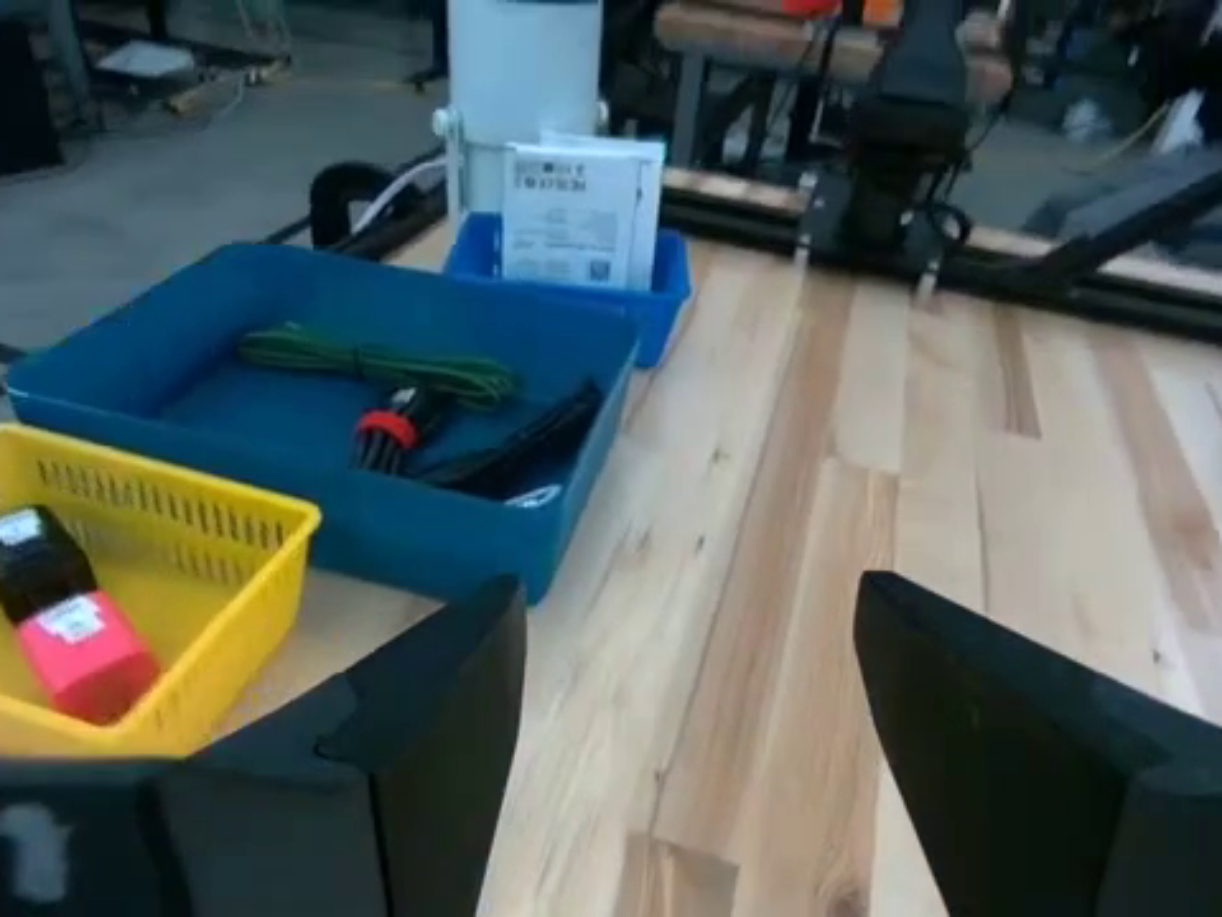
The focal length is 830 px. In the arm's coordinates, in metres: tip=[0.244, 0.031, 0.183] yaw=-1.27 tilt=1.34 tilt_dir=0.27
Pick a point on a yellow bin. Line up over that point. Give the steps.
Yellow bin: at (187, 548)
Going straight down, the gripper lands: below the picture
Offset right in the picture ≈ -0.175 m
Offset up in the picture ≈ 0.184 m
Picture right, in the arm's axes = (cos(yaw), sin(yaw)) = (cos(-1.27), sin(-1.27)) = (0.296, -0.955)
Picture up, in the arm's axes = (-sin(yaw), cos(yaw)) = (0.955, 0.296)
Move = offset right × picture right + offset up × picture up = -0.175 × (0.296, -0.955) + 0.184 × (0.955, 0.296) = (0.124, 0.222) m
Goal = tip + move = (0.244, 0.031) + (0.124, 0.222) = (0.368, 0.253) m
Distance to move = √(0.124² + 0.222²) = 0.254 m
Already lined up (within 0.02 m)? 0.254 ≥ 0.02, so no
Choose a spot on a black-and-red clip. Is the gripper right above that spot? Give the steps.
Black-and-red clip: at (403, 421)
Going straight down, the gripper lands: below the picture
Offset right in the picture ≈ -0.106 m
Offset up in the picture ≈ 0.281 m
Picture right, in the arm's axes = (cos(yaw), sin(yaw)) = (cos(-1.27), sin(-1.27)) = (0.296, -0.955)
Picture up, in the arm's axes = (-sin(yaw), cos(yaw)) = (0.955, 0.296)
Move = offset right × picture right + offset up × picture up = -0.106 × (0.296, -0.955) + 0.281 × (0.955, 0.296) = (0.237, 0.184) m
Goal = tip + move = (0.244, 0.031) + (0.237, 0.184) = (0.481, 0.215) m
Distance to move = √(0.237² + 0.184²) = 0.300 m
Lined up (within 0.02 m)? 0.300 ≥ 0.02, so no
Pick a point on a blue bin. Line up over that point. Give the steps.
Blue bin: at (110, 383)
Going straight down, the gripper lands: below the picture
Offset right in the picture ≈ -0.252 m
Offset up in the picture ≈ 0.281 m
Picture right, in the arm's axes = (cos(yaw), sin(yaw)) = (cos(-1.27), sin(-1.27)) = (0.296, -0.955)
Picture up, in the arm's axes = (-sin(yaw), cos(yaw)) = (0.955, 0.296)
Move = offset right × picture right + offset up × picture up = -0.252 × (0.296, -0.955) + 0.281 × (0.955, 0.296) = (0.194, 0.324) m
Goal = tip + move = (0.244, 0.031) + (0.194, 0.324) = (0.438, 0.355) m
Distance to move = √(0.194² + 0.324²) = 0.378 m
Already lined up (within 0.02 m)? 0.378 ≥ 0.02, so no
